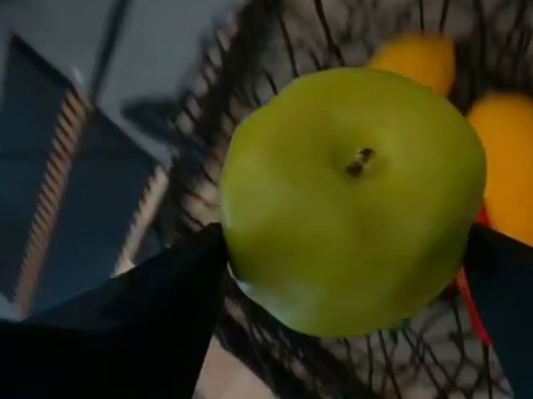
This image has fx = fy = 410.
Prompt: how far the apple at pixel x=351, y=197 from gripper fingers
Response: 2.5 cm

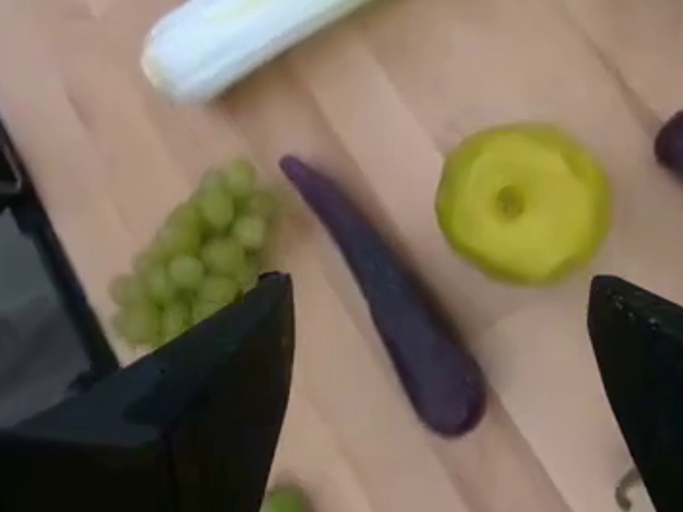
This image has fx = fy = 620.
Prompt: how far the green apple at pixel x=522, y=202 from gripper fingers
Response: 15.0 cm

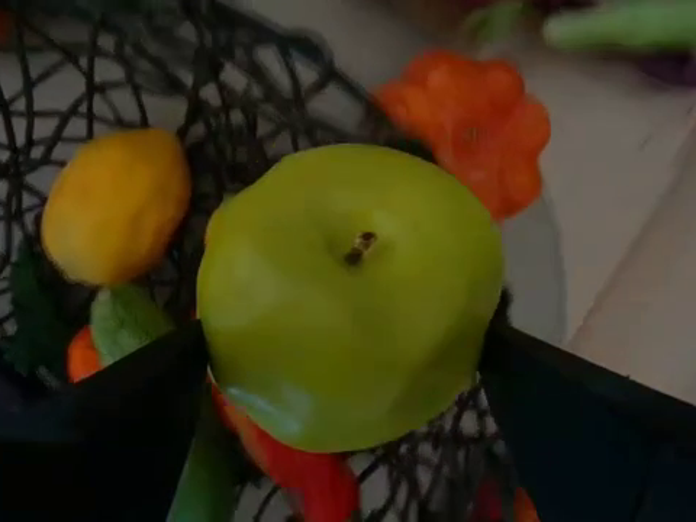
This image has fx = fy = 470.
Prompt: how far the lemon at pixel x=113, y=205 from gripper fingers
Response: 13.7 cm

